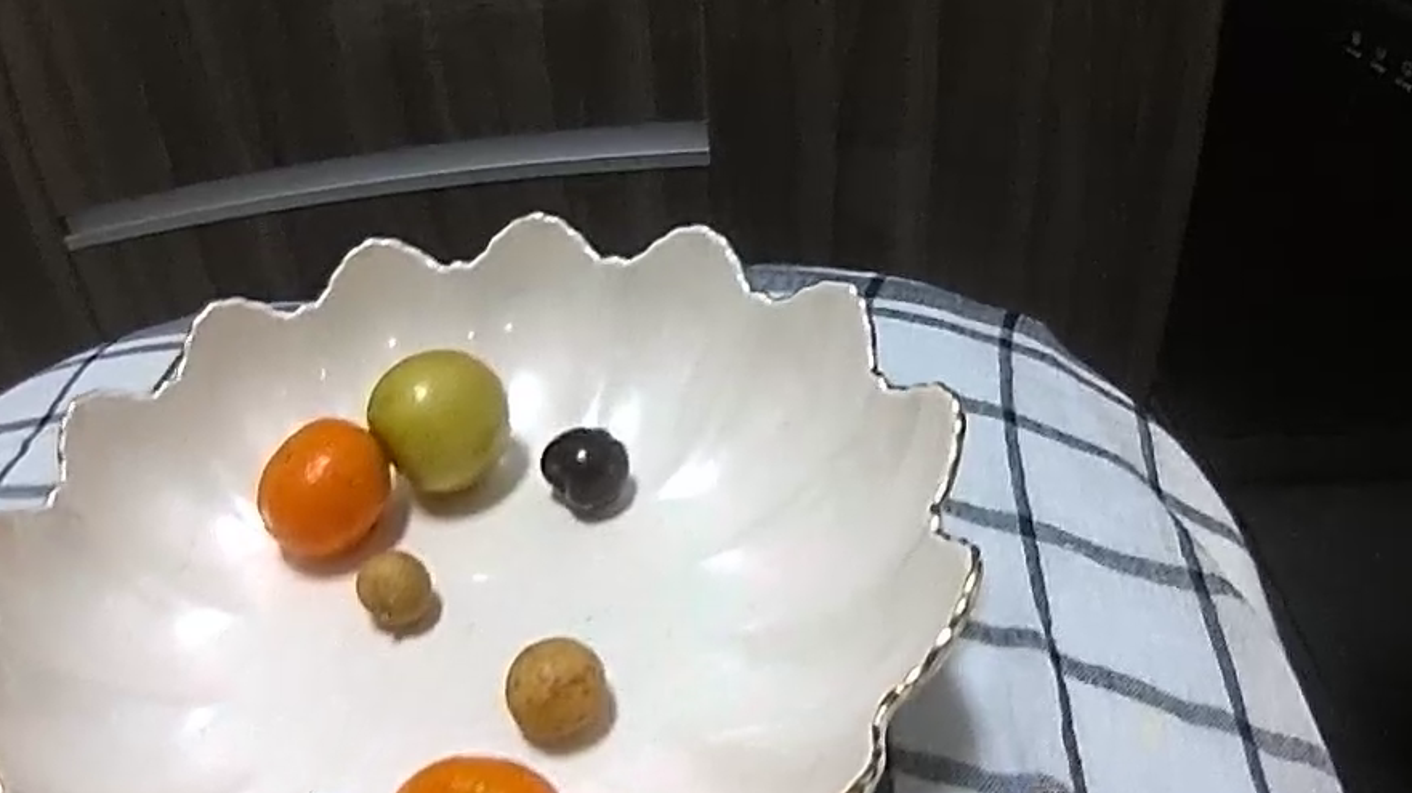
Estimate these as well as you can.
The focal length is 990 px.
How far is the blueberry seen at column 584, row 463 from me, looking through this camera in meters?
~0.307 m
Please tell me the depth of the white scalloped bowl as seen from the camera. Use meters.
~0.270 m
How far off is the blueberry seen at column 584, row 463 from the green fruit seen at column 441, row 406 in meters?
~0.049 m
From this photo, how wide is the green fruit in meters?
~0.043 m
